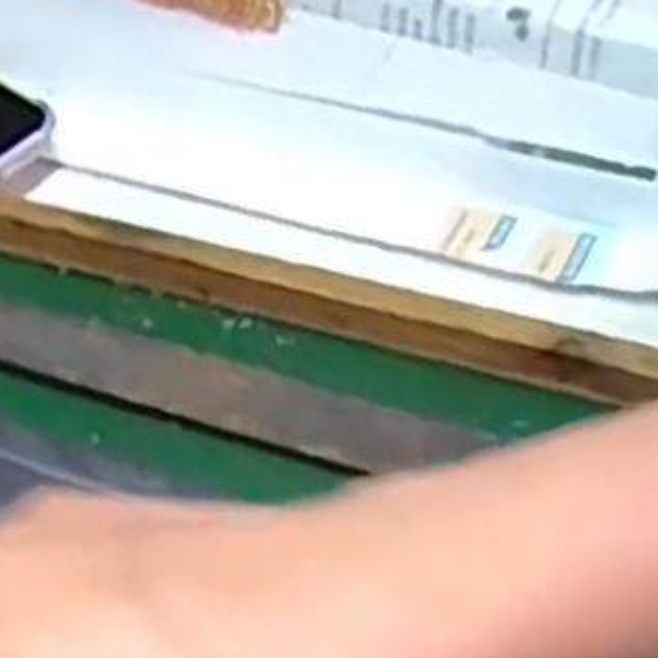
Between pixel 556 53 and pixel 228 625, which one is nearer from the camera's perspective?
pixel 228 625

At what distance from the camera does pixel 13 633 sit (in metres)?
0.196

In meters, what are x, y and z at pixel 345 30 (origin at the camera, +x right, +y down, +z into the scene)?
(0.007, -0.121, 0.538)

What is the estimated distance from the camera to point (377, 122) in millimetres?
459

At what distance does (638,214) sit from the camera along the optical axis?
43.0 centimetres

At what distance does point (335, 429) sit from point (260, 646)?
17.3cm

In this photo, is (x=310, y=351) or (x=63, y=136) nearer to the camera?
(x=310, y=351)

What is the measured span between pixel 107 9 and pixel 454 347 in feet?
0.802

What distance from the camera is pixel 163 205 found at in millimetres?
468

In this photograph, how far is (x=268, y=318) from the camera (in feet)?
1.382

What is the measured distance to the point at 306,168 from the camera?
470 mm

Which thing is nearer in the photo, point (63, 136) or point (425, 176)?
point (425, 176)

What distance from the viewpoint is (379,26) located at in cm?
53.5

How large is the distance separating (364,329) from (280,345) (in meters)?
0.027

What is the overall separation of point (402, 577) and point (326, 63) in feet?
1.135

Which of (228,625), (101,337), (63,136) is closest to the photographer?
(228,625)

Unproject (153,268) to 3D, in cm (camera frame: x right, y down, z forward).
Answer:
(-5.6, -1.9, 42.9)

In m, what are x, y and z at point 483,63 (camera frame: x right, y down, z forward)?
(0.060, -0.103, 0.519)

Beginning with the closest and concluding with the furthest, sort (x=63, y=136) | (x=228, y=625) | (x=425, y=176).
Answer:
(x=228, y=625)
(x=425, y=176)
(x=63, y=136)

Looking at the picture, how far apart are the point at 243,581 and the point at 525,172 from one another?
251 mm

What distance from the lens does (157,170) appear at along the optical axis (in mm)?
484

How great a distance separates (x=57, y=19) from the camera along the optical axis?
54.3 cm

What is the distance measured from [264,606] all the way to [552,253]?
245 mm
